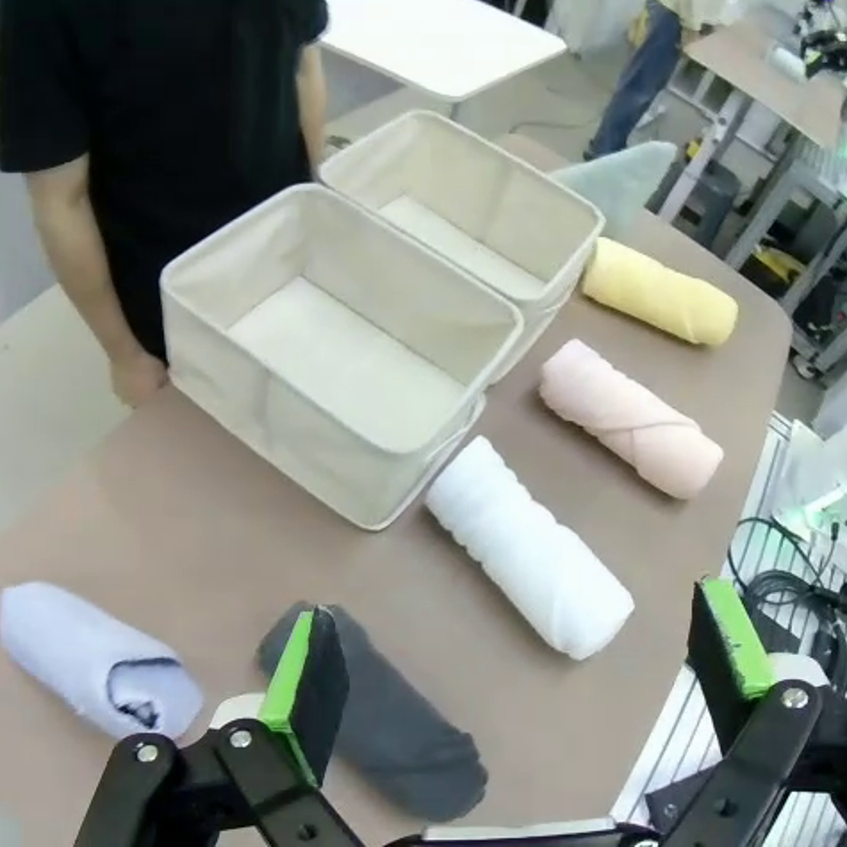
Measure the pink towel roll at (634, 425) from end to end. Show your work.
Physical span ≈ 22.3 cm
Opposite edges: (545, 363), (710, 478)
Span in pixels = √((710 - 545)² + (478 - 363)²) = 201 px
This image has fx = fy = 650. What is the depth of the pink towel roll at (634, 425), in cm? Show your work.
Distance = focal length · physical span / span in pixels = 650 · 22.3 / 201 = 72.1 cm
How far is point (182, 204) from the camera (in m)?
0.669
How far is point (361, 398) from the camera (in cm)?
67.1
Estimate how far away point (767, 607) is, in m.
0.830
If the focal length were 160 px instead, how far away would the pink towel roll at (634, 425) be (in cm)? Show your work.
Distance = focal length · physical span / span in pixels = 160 · 22.3 / 201 = 17.8 cm
